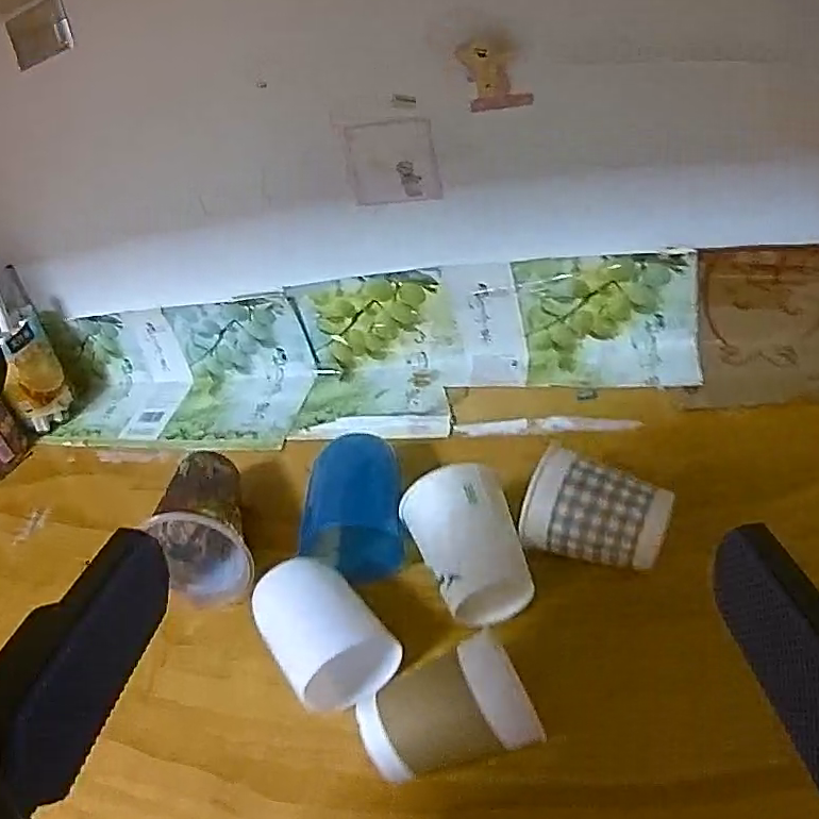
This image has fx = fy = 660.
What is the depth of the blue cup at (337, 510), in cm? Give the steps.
Physical size ≈ 6.7 cm
Opposite edges: (302, 510), (399, 510)
Size in the image = 399 - 302 = 97 px
Depth = focal length · physical size / size in the image = 660 · 6.7 / 97 = 45.6 cm
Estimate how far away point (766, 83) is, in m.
0.426
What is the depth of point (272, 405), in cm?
63.4
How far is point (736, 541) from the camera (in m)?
0.104
